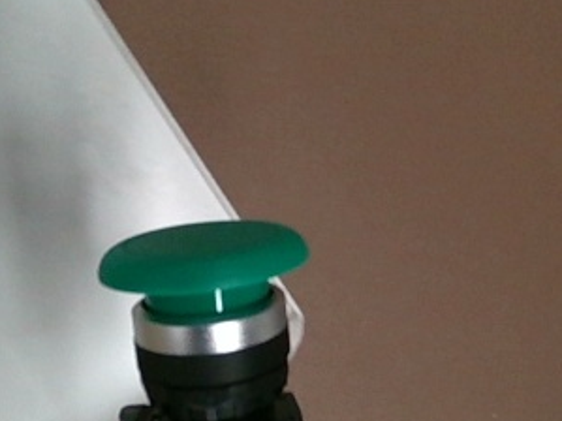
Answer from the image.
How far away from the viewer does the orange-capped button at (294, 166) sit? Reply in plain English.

This image doesn't seem to have an orange-capped button in it.

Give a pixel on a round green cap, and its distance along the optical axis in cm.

(203, 262), 13.4 cm

